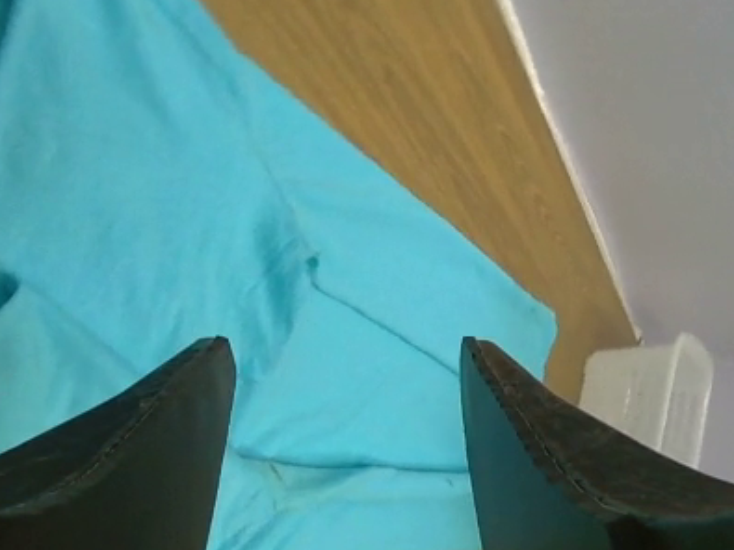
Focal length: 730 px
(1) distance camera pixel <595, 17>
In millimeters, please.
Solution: 562
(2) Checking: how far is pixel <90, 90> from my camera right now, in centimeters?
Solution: 27.9
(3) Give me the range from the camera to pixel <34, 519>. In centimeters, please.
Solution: 6.5
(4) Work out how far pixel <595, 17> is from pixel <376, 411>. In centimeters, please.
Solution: 34.8
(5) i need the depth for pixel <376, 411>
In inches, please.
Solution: 19.0
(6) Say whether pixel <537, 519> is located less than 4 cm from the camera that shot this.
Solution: no
